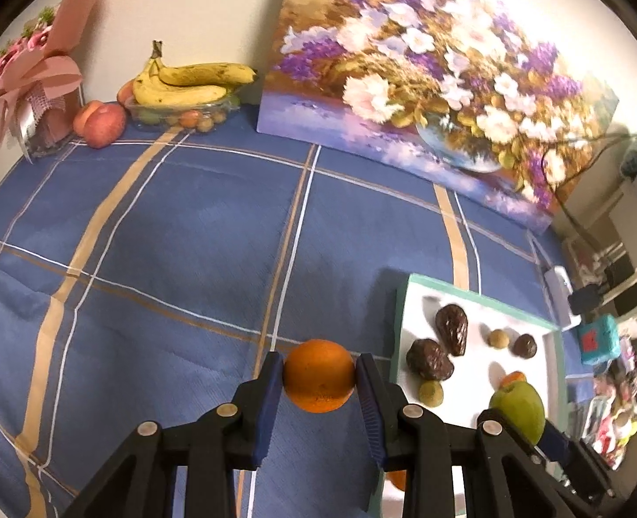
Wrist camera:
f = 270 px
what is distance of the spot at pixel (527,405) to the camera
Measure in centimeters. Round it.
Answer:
10 centimeters.
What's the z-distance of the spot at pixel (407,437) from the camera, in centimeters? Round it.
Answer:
6 centimeters.
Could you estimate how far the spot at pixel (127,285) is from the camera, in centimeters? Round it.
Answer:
21 centimeters.
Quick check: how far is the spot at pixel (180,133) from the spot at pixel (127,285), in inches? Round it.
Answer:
10 inches.
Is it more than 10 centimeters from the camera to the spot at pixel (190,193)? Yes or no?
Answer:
Yes.
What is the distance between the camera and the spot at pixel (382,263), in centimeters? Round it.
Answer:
28 centimeters.
